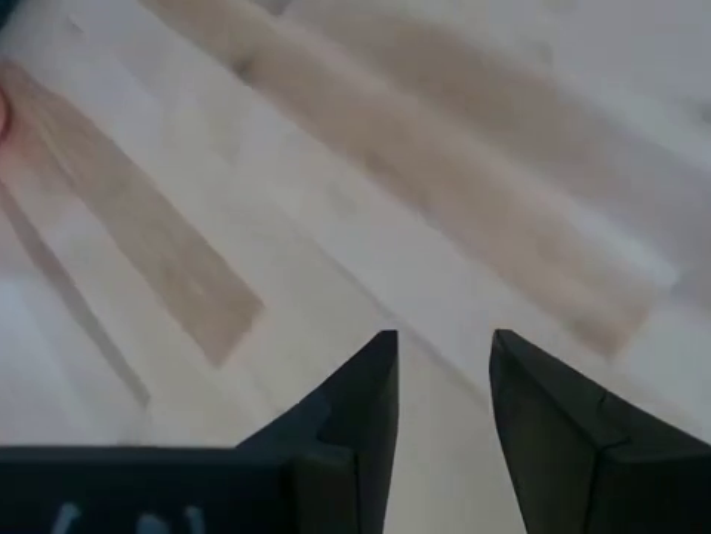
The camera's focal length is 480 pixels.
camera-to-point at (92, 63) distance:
38.8 cm.
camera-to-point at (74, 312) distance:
34.0 cm.
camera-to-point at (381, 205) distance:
24.2 cm.
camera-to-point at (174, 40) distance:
34.6 cm.
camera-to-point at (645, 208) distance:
18.4 cm.
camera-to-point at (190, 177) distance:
31.2 cm.
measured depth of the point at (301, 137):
27.6 cm.
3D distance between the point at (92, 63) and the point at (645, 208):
40.3 cm.
